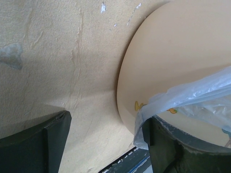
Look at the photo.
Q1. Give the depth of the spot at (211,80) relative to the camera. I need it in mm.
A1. 103 millimetres from the camera.

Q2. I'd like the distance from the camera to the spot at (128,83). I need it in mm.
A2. Roughly 162 millimetres.

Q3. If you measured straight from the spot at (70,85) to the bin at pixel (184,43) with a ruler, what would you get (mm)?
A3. It comes to 106 millimetres.

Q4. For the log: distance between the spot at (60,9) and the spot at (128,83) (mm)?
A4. Around 90 millimetres.

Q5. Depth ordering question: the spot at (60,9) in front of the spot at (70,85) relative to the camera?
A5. yes

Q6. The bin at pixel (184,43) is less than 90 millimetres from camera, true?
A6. no

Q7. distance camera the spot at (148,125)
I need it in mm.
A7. I'd say 134 millimetres.

